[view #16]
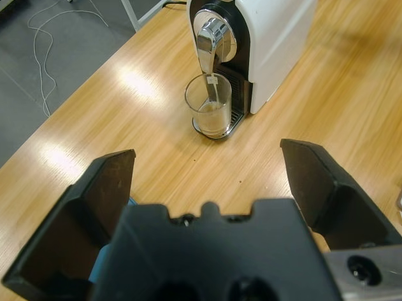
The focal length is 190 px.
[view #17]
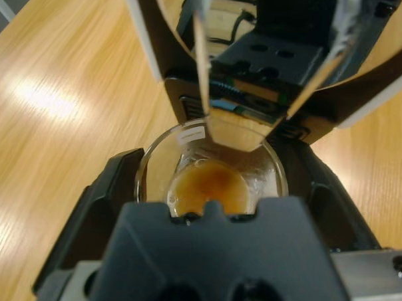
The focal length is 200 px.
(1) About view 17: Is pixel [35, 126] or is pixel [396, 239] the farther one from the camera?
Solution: Pixel [35, 126]
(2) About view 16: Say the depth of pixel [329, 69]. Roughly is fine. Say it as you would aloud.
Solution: Thirty-nine centimetres
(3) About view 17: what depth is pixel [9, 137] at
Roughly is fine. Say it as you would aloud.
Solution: Twenty-two centimetres
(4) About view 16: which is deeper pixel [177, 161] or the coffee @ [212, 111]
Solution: Pixel [177, 161]
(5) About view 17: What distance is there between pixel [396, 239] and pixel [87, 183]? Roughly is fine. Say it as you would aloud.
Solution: Thirty-one centimetres
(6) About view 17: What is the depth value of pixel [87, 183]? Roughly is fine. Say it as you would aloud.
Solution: Twenty centimetres
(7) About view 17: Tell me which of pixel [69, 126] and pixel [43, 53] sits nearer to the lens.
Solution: Pixel [69, 126]
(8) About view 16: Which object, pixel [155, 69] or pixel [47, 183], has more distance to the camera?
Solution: Pixel [155, 69]
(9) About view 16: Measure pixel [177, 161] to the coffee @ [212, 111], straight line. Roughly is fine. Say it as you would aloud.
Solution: Fourteen centimetres
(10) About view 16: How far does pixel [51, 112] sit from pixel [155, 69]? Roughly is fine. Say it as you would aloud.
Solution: One hundred fifty-one centimetres
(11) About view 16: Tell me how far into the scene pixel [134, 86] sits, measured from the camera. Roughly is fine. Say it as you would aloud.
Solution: Forty-seven centimetres
